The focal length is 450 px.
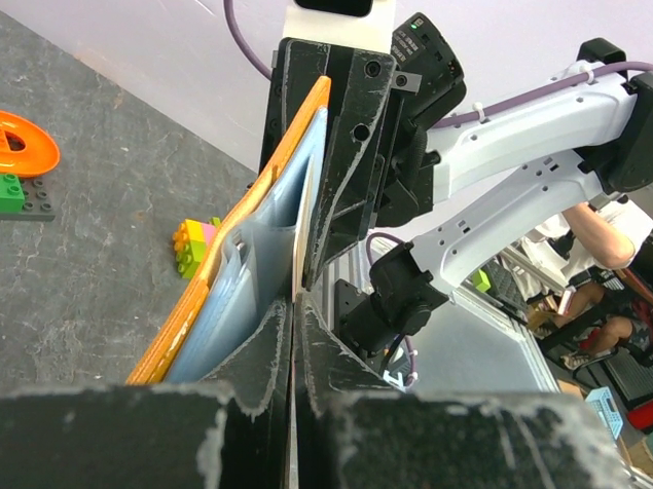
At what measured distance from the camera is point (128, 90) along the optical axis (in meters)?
0.719

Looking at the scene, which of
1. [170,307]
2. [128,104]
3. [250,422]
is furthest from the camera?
[128,104]

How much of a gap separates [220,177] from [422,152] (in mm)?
404

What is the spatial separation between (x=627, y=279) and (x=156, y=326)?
11.288ft

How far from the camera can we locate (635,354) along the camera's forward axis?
3343mm

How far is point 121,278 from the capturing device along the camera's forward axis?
1.405ft

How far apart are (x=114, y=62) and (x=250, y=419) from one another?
0.792 meters

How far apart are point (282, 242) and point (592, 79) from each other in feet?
1.230

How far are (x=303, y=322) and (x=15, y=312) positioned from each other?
336mm

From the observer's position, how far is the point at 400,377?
0.611 metres

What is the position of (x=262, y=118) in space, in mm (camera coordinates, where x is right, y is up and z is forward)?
(-108, 212, 745)

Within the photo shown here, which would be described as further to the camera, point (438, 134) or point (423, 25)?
point (438, 134)

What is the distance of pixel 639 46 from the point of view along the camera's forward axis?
0.706 meters

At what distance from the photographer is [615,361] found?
3.607 metres

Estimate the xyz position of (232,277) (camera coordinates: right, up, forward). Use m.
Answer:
(-0.023, -0.008, 0.110)

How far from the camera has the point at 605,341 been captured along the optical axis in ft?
10.725

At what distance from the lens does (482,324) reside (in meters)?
0.924

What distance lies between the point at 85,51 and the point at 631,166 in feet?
2.459

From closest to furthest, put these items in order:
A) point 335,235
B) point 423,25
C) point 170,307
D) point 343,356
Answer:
point 343,356 → point 335,235 → point 423,25 → point 170,307

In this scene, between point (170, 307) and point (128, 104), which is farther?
point (128, 104)

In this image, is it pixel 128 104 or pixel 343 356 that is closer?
pixel 343 356

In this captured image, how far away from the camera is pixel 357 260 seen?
2.495ft

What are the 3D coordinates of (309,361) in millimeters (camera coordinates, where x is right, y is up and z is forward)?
(-4, -23, 87)
